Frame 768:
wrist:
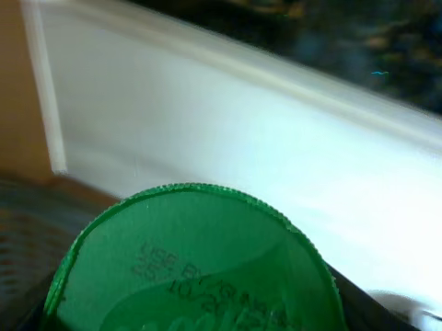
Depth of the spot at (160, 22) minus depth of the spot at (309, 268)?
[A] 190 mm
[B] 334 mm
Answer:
B
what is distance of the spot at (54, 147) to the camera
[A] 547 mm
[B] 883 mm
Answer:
A
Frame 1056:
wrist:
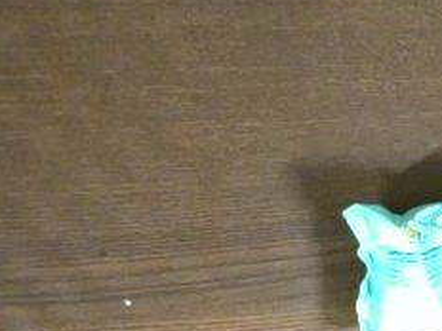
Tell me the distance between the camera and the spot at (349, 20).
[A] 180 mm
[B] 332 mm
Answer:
B
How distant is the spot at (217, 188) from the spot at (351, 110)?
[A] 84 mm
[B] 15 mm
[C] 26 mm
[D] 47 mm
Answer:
A
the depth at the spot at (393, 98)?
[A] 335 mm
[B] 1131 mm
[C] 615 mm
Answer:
A
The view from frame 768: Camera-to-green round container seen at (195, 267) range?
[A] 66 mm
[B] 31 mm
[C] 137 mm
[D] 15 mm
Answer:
A
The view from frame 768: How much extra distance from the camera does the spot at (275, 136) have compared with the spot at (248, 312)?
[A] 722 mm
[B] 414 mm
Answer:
B
